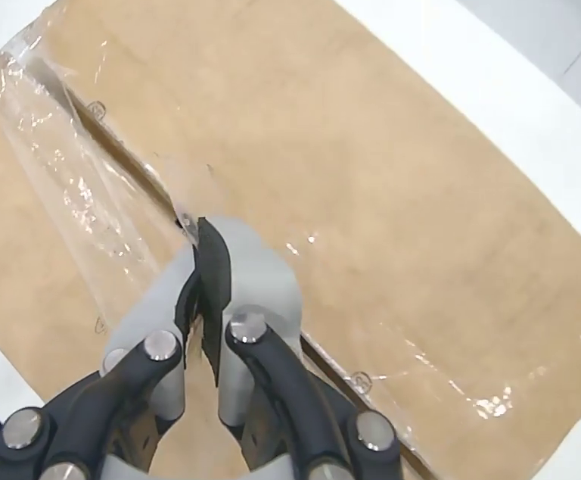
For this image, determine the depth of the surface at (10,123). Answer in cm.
Roughly 16.3 centimeters
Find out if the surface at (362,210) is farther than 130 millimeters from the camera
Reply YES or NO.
YES
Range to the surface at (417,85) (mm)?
Roughly 185 millimeters
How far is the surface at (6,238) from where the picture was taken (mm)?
Roughly 165 millimeters
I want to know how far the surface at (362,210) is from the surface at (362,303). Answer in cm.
Roughly 4.2 centimeters
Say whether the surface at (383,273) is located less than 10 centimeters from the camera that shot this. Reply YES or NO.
NO
